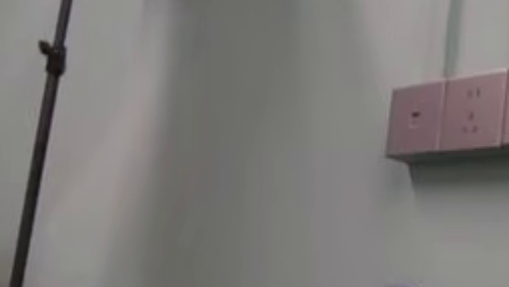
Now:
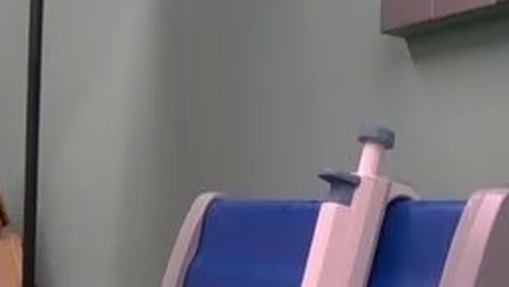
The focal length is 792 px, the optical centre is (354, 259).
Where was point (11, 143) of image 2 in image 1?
out of view
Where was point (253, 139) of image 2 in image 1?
[246, 238]
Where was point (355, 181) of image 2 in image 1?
out of view
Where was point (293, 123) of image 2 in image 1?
[288, 228]
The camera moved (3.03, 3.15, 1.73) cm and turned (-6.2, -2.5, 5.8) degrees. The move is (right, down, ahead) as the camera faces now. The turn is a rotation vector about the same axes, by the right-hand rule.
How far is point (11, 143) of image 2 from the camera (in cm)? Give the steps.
In image 1: out of view, so can't triangulate
Estimated depth ~ 209.9 cm
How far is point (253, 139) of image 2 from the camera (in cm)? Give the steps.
In image 1: (246, 238)
Lens distortion: small
With the camera's turn undone = (246, 238) rotated by (6.2, 2.5, -5.8) degrees = (274, 161)
Parallax in y = 161 - 139 = 22 px
Pixels from centre = 161 - 259 = -98 px
Depth = (focal length * move down - pixels from centre * move ahead) / parallax = (792 * 3.15 - (-98) * 1.73) / 22 = (2494.8 - (-169.54)) / 22 = 2664.34 / 22 = 121.1 cm
